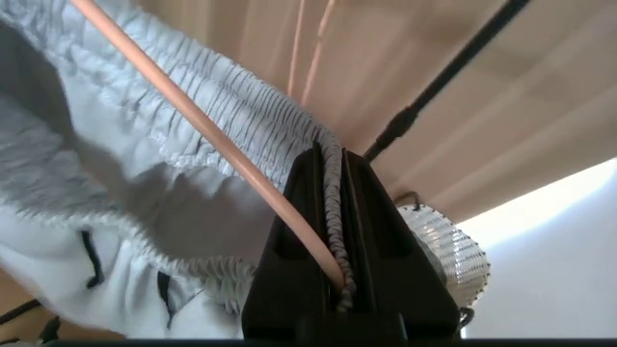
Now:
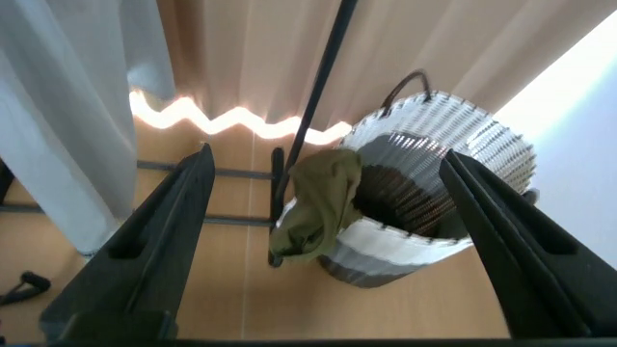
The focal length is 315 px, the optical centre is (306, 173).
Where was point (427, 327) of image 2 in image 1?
out of view
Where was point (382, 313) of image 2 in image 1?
out of view
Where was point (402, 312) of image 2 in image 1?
out of view
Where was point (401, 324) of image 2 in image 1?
out of view
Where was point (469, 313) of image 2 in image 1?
out of view
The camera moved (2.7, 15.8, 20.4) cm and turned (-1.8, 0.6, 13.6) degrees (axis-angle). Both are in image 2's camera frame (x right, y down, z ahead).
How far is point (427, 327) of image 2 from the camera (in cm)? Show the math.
Same point in image 1: out of view, so can't triangulate
Estimated depth: about 89.4 cm
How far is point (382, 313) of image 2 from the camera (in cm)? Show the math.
Same point in image 1: out of view, so can't triangulate
Estimated depth: about 87.7 cm
